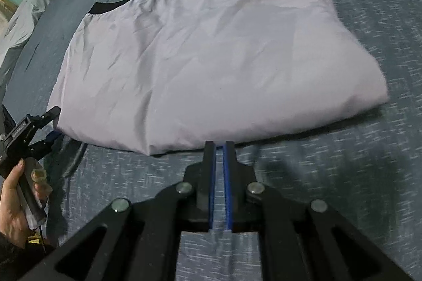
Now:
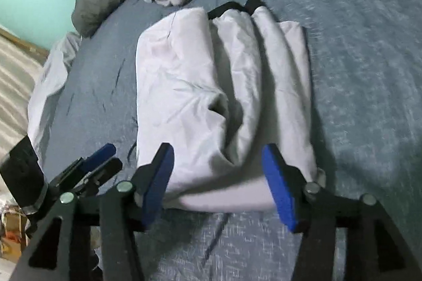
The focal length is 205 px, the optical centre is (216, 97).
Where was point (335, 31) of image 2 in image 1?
out of view
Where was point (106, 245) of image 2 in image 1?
on the gripper
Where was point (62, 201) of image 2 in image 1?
on the gripper
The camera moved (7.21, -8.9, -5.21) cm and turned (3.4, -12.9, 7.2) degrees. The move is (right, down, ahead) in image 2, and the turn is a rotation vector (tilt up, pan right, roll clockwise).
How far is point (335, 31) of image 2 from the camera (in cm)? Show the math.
Same point in image 1: out of view, so can't triangulate
Depth ~ 23.3 cm
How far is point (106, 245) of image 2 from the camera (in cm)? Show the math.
Same point in image 1: it moves with the camera, so can't triangulate
Depth ~ 4.6 cm
